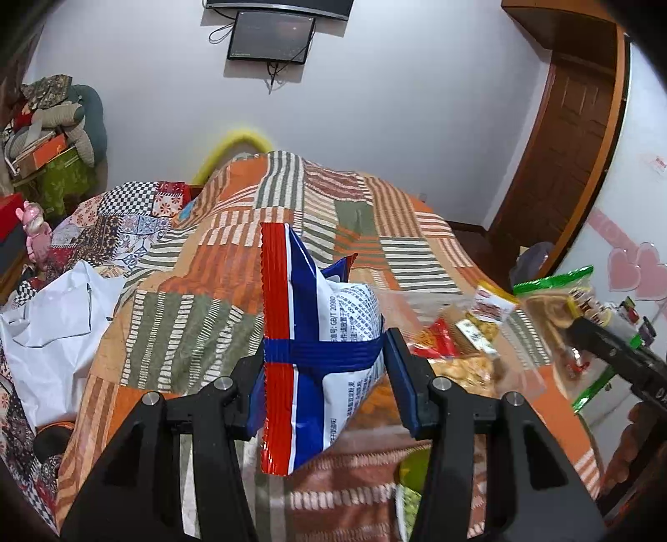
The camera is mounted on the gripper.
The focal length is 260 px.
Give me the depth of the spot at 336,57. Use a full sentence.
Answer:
Along the camera's viewing axis, the spot at 336,57 is 101.9cm out.
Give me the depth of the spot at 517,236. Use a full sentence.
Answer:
Along the camera's viewing axis, the spot at 517,236 is 175.2cm out.
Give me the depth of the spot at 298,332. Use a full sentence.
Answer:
Along the camera's viewing axis, the spot at 298,332 is 8.5cm out.
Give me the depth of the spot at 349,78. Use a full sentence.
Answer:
Along the camera's viewing axis, the spot at 349,78 is 111.9cm out.
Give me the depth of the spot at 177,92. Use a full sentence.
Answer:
Along the camera's viewing axis, the spot at 177,92 is 90.9cm out.
